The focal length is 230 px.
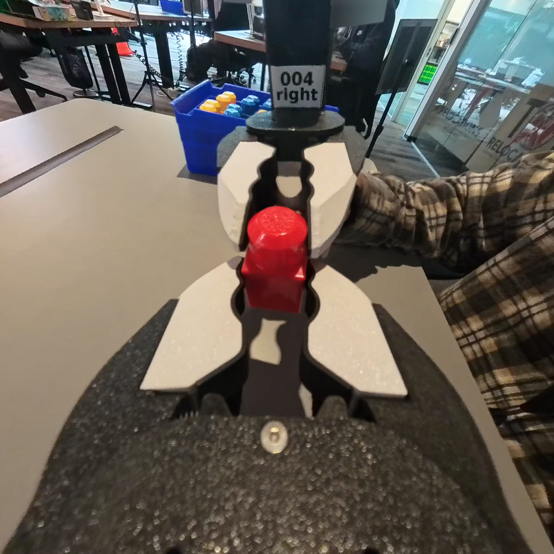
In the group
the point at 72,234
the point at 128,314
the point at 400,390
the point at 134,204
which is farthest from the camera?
the point at 134,204

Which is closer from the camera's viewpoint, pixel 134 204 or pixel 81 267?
pixel 81 267

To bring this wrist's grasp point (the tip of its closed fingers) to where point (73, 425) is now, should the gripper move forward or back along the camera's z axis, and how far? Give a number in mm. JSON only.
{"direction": "back", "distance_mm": 90}

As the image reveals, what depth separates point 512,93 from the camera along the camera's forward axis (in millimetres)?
2311

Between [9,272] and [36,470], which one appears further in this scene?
[9,272]

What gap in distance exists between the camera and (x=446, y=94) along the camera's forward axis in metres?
3.151

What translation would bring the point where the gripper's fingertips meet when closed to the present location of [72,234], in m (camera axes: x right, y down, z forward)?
(-0.243, -0.041, 0.133)

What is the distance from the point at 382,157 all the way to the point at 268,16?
3322mm

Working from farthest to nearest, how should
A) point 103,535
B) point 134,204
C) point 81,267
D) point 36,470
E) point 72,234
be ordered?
point 134,204
point 72,234
point 81,267
point 36,470
point 103,535

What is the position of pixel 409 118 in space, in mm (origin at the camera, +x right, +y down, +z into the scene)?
(2339, -2786, 4092)

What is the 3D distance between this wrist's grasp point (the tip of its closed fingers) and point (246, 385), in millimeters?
117

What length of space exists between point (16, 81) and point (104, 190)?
2337 millimetres

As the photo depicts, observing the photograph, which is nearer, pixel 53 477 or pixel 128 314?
pixel 53 477

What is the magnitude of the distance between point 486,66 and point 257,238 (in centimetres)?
412.5

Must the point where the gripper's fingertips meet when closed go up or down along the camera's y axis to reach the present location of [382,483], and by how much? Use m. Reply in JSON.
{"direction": "down", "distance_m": 0.048}

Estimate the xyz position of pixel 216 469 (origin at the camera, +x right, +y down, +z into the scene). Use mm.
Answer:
(-12, 37, 45)

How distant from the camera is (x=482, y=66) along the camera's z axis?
2630 mm

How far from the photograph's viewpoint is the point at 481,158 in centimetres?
249.2

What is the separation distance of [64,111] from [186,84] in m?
4.025

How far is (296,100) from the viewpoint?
0.598ft

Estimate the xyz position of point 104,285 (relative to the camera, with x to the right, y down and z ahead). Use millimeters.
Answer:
(-177, 9, 238)

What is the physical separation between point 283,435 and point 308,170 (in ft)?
0.439

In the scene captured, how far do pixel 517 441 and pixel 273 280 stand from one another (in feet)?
1.026

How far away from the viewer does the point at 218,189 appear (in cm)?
12.6

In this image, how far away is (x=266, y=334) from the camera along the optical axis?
23.1 centimetres

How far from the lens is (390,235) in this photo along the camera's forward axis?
302mm

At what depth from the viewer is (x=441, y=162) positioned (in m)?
3.025
